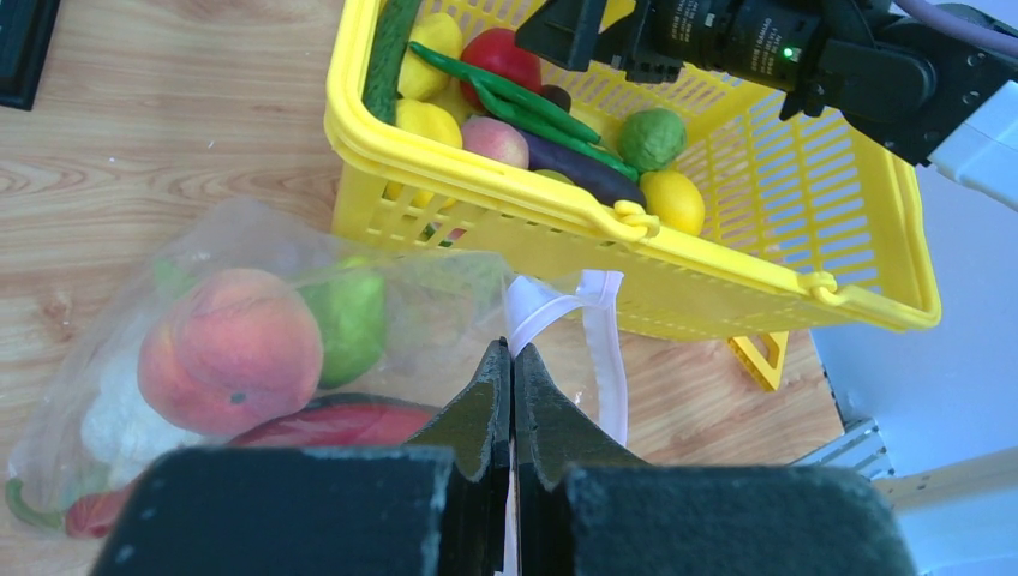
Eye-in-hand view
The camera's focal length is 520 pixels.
Input: Which side of the red tomato at (492, 53) is the midpoint between the food at (652, 135) and the red tomato at (492, 53), left or right?
Output: right
Input: Scanning the photo from the right edge inward, does the red tomato at (492, 53) show up earlier than the food at (652, 135)?
Output: no
